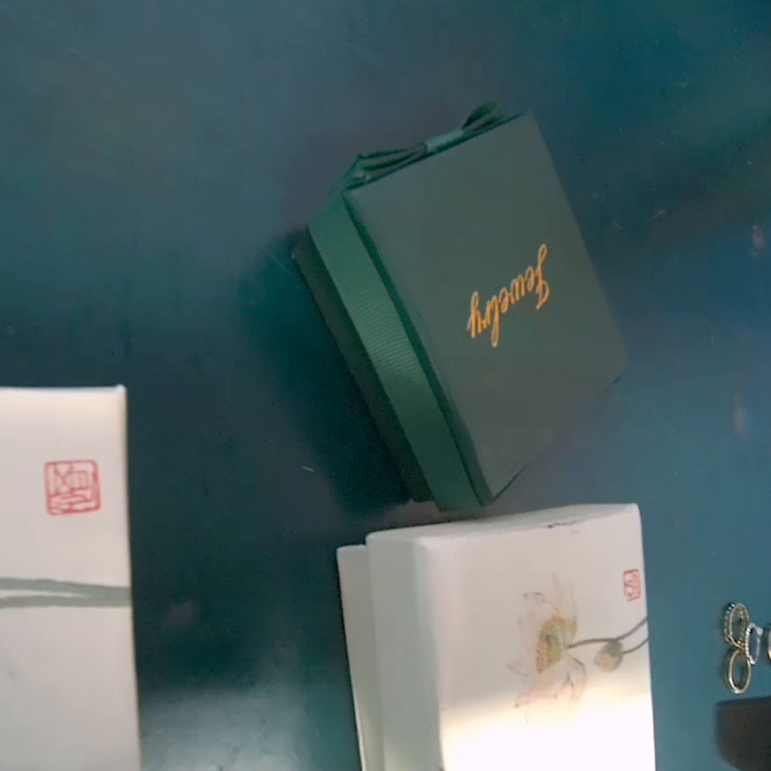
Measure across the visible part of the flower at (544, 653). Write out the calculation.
Actual size ≈ 2.5 cm
Endpoints: (533, 592), (553, 697)
Apparent size = √((553 - 533)² + (697 - 592)²) = 107 px
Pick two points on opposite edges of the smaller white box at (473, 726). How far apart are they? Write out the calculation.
Actual size ≈ 8.2 cm
Endpoints: (360, 739), (652, 707)
Apparent size = √((652 - 360)² + (739 - 707)²) = 294 px
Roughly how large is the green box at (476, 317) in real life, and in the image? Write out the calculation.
Actual size ≈ 8.6 cm
Endpoints: (394, 150), (542, 450)
Apparent size = √((542 - 394)² + (450 - 150)²) = 335 px
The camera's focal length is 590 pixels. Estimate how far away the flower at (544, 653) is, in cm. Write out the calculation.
Distance from the camera = focal length · actual size / apparent size = 590 · 2.5 / 107 = 13.8 cm
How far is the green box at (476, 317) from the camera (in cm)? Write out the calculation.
Distance from the camera = focal length · actual size / apparent size = 590 · 8.6 / 335 = 15.1 cm
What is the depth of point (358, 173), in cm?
14.7
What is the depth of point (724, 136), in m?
0.315
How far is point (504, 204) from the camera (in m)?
0.169
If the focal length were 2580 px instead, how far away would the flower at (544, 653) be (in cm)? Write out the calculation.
Distance from the camera = focal length · actual size / apparent size = 2580 · 2.5 / 107 = 60.3 cm
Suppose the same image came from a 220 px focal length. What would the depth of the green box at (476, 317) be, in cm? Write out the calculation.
Distance from the camera = focal length · actual size / apparent size = 220 · 8.6 / 335 = 5.6 cm
